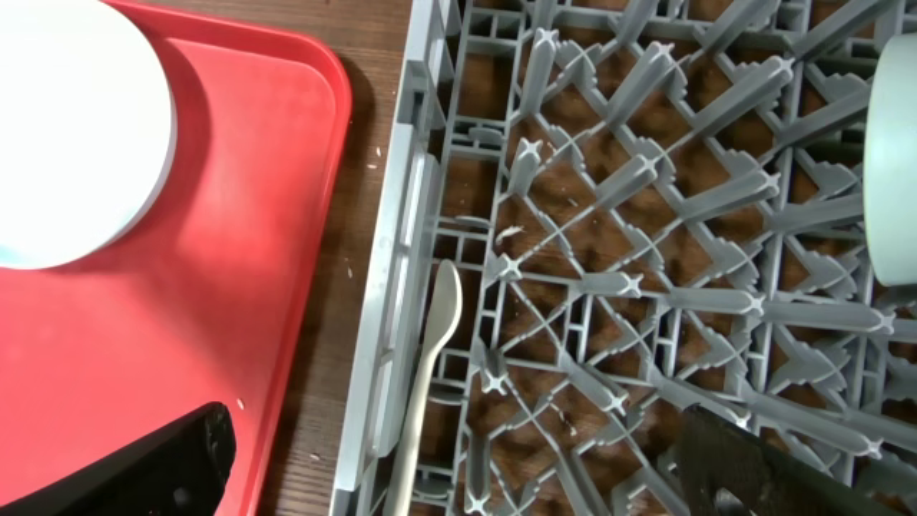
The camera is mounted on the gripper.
**Check the distance from my fingertips to the white spoon at [444, 314].
[a] 175 mm
[b] 88 mm
[c] 44 mm
[d] 22 mm**
a

**How far forward, along the gripper's axis, is the white scrap at [513, 230] from the tips of the jaws?
[a] 204 mm
[b] 56 mm
[c] 106 mm**
a

**Need the left-right offset of the white scrap at [513, 230] wrt the fingertips.
[a] 36 mm to the left
[b] 36 mm to the right**
b

